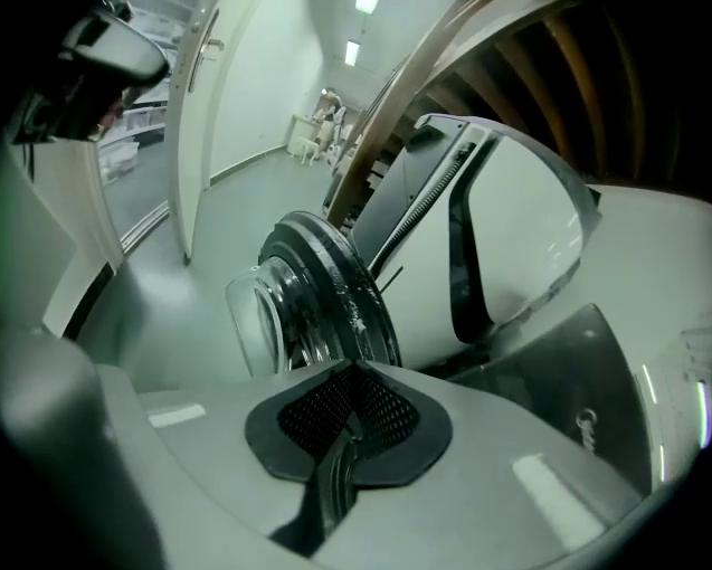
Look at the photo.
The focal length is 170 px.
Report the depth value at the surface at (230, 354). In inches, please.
23.8 in, roughly.
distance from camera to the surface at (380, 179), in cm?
Estimated at 135.9 cm.
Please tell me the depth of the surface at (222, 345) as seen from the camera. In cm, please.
The depth is 60.7 cm.
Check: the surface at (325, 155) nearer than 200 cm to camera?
Nope
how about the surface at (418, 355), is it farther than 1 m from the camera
Nope
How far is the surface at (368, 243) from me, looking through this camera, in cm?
About 62.2 cm from the camera.
